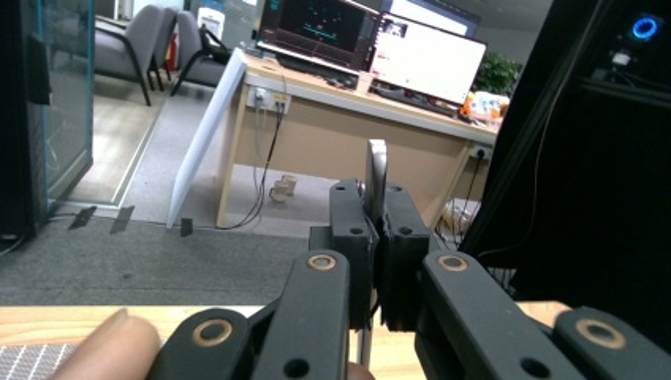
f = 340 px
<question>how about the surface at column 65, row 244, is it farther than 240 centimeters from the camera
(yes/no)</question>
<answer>no</answer>
